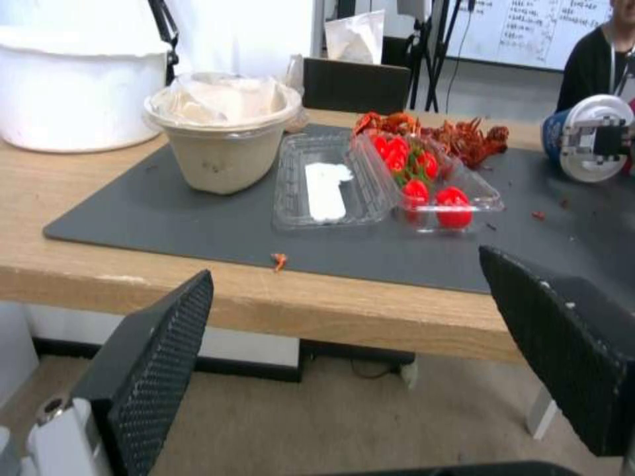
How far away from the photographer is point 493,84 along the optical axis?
2553 millimetres

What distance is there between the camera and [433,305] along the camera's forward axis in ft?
0.716

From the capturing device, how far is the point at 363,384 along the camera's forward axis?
1176 millimetres

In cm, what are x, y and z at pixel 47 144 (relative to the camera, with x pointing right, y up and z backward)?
(-31.5, 8.5, -37.3)

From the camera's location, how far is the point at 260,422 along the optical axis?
1.032 m

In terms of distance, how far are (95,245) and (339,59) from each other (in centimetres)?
58.0

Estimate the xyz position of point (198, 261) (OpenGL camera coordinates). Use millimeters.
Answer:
(-88, -12, -241)

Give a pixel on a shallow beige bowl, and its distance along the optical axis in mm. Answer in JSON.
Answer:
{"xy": [221, 141], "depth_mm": 278}

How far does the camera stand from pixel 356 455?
0.979 m

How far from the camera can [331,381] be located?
3.868 ft

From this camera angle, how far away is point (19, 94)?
34.5 centimetres

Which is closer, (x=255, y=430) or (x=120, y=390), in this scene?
(x=120, y=390)

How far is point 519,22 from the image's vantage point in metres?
2.203

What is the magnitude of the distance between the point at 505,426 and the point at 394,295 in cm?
114.9

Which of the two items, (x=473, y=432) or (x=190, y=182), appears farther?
(x=473, y=432)

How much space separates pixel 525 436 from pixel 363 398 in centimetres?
54.9

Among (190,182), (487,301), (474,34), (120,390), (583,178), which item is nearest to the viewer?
(120,390)

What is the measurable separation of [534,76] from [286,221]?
299.7 cm
